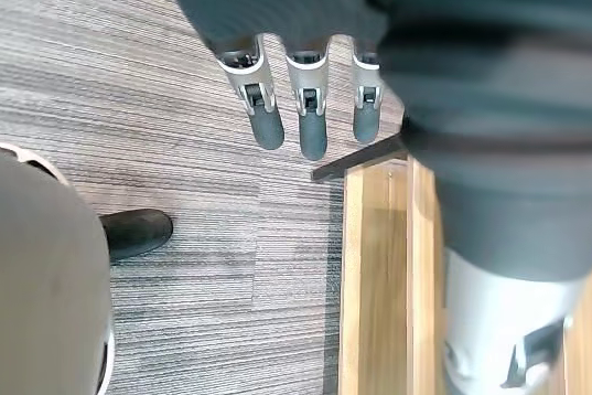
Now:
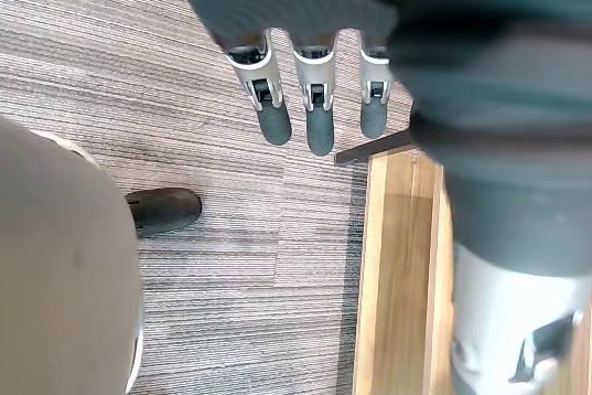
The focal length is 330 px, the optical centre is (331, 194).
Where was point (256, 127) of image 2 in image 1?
[229, 147]
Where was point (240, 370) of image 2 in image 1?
out of view
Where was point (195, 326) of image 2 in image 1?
[168, 356]
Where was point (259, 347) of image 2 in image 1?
[238, 375]
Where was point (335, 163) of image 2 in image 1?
[312, 180]
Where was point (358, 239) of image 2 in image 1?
[338, 256]
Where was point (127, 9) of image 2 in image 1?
[94, 34]
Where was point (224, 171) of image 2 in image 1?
[196, 192]
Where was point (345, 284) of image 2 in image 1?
[327, 303]
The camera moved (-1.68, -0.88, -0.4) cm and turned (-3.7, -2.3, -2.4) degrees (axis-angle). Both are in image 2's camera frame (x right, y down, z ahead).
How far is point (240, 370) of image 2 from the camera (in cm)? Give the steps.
Match in image 1: out of view, so can't triangulate
Depth ≈ 54.3 cm
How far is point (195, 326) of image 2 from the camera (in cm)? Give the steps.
Match in image 1: (168, 356)
Lens distortion: small
With the camera's turn undone = (168, 356) rotated by (3.7, 2.3, 2.4) degrees = (183, 321)
Disparity in x = 183 - 195 = -12 px
Pixels from centre = 183 - 331 = -148 px
Depth = (focal length · move right - pixels from centre · move ahead) / disparity = (330 · (-1.68) - (-148) · (-0.4)) / (-12) = (-554.4 - 59.2) / (-12) = -613.6 / (-12) = 51.1 cm
